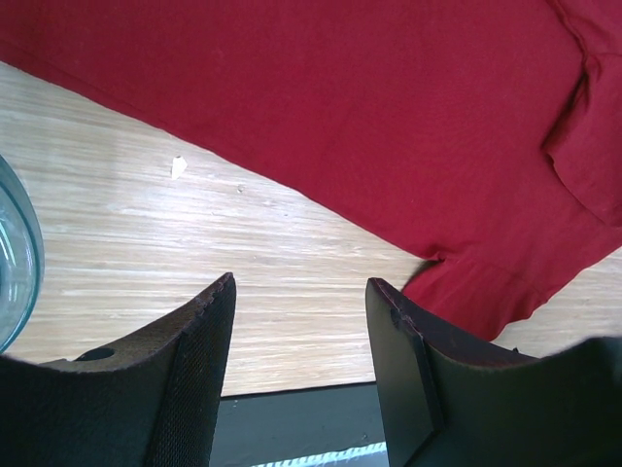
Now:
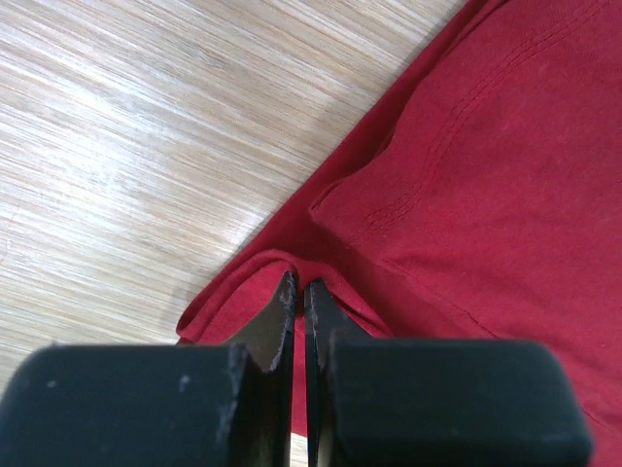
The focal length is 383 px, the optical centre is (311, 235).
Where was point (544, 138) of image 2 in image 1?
out of view
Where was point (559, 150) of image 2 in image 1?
out of view
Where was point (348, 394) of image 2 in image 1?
on the gripper
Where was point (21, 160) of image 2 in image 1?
out of view
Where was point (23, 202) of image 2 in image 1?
out of view
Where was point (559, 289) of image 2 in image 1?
out of view
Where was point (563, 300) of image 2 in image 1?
out of view
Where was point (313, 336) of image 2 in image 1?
on the gripper
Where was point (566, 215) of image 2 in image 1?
out of view
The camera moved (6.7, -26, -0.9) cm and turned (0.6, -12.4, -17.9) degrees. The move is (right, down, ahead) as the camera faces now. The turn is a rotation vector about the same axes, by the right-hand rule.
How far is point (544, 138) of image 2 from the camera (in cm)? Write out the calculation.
Same point in image 1: out of view, so can't triangulate
Depth ≈ 15.7 cm
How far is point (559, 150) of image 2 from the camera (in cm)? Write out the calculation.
Same point in image 1: out of view, so can't triangulate
Depth ≈ 15.9 cm
